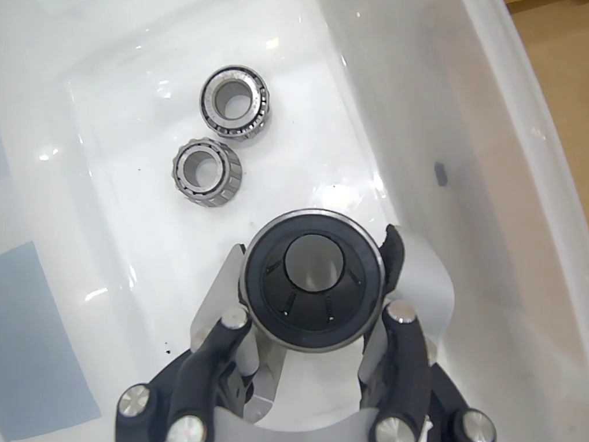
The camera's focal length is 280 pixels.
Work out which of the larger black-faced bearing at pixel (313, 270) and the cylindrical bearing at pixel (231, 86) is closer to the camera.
the larger black-faced bearing
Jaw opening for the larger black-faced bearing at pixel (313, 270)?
5.0 centimeters
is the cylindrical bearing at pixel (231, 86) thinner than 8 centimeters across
yes
